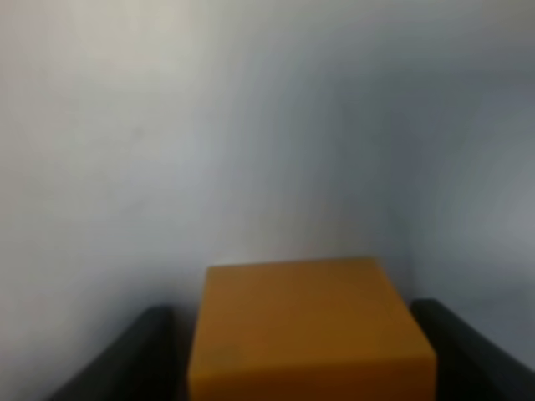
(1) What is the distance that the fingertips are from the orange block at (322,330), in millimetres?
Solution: 30
